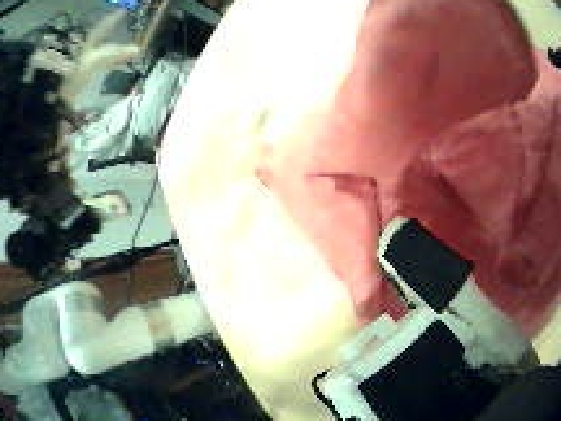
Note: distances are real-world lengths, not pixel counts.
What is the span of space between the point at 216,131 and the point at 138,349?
1.305 feet

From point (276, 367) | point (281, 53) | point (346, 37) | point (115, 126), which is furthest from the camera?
point (115, 126)

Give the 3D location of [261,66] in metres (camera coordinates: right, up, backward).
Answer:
(-0.024, 0.199, -0.227)

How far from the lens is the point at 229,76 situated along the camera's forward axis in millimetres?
269

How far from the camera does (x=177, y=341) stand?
0.981 ft

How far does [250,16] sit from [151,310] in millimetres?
551

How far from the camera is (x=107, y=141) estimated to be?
88.8 cm

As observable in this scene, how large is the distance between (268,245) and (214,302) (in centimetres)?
18.5

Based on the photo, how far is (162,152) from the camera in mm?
462

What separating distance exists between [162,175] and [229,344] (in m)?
0.429

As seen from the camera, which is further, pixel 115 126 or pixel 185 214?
pixel 115 126

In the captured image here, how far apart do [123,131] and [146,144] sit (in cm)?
18.2

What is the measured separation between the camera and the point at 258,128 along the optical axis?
0.771ft

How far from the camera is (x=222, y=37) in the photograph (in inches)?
11.16

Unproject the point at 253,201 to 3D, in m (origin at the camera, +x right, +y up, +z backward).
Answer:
(-0.035, 0.011, -0.249)

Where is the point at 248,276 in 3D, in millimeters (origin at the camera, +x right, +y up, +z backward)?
(-44, -93, -265)

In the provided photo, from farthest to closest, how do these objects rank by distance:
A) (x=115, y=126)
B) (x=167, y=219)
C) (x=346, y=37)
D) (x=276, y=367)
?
1. (x=167, y=219)
2. (x=115, y=126)
3. (x=276, y=367)
4. (x=346, y=37)

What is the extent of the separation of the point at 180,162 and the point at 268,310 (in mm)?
340

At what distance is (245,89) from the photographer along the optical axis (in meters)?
0.248

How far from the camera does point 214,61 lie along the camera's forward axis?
11.77 inches

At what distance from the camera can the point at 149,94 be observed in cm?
87.3

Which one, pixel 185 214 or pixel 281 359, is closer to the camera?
pixel 281 359
